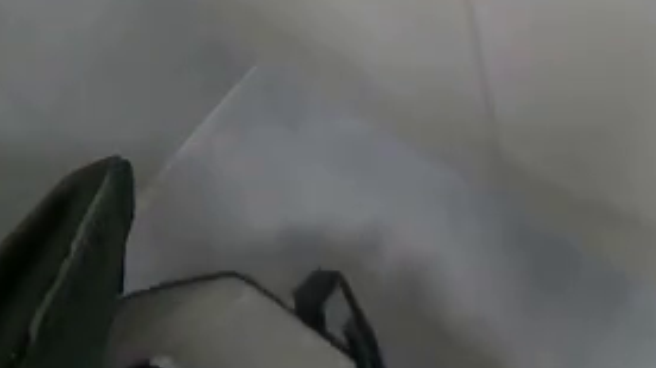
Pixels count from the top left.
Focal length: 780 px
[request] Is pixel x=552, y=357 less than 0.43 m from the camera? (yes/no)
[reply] No
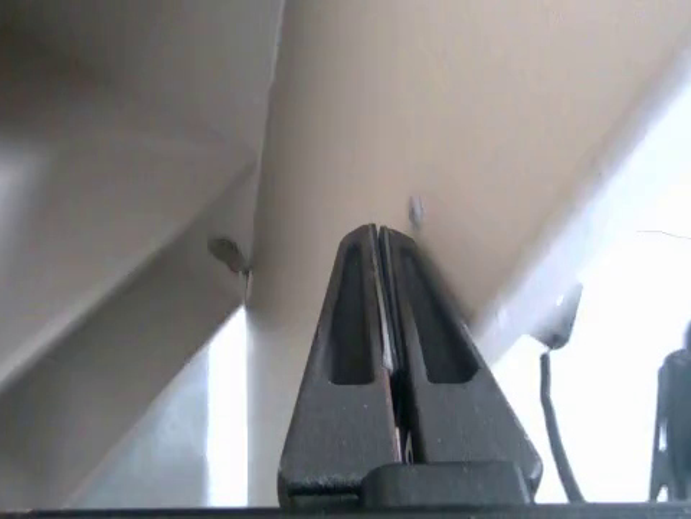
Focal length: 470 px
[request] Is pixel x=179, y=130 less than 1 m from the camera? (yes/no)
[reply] Yes
